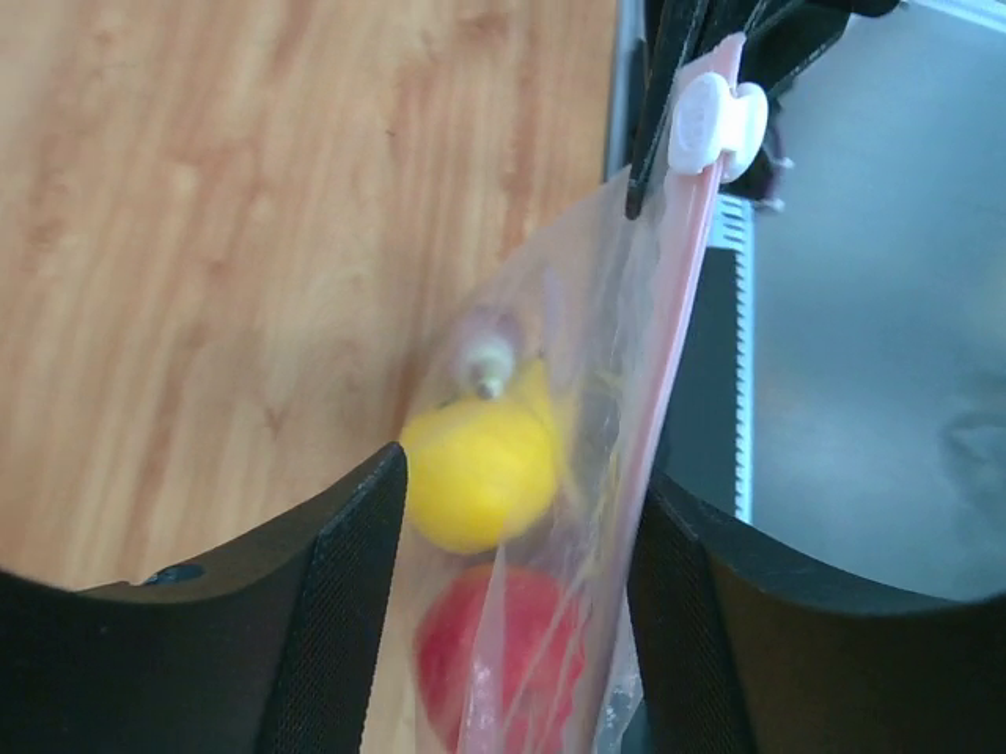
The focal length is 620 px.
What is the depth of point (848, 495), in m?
0.479
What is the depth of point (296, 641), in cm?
7.6
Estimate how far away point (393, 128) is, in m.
0.457
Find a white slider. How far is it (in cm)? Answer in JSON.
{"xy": [714, 124], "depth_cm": 9.4}
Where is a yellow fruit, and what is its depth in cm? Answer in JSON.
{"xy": [480, 511], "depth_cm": 27.6}
